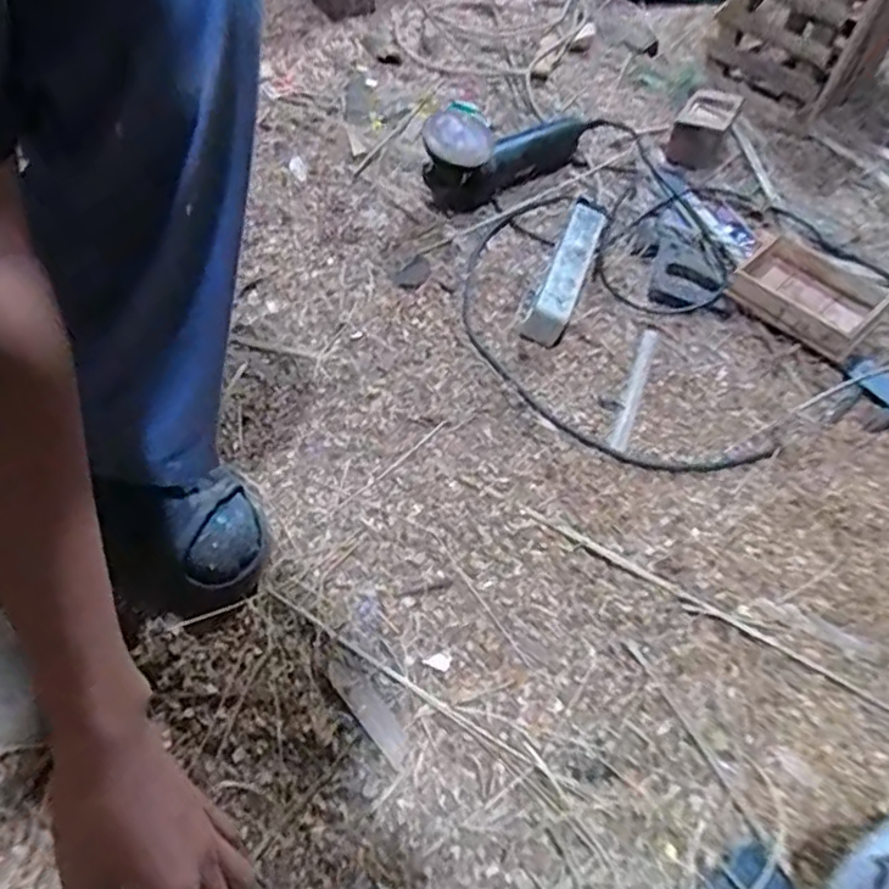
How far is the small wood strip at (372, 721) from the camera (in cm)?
55.5
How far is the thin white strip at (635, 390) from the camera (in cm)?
78.9
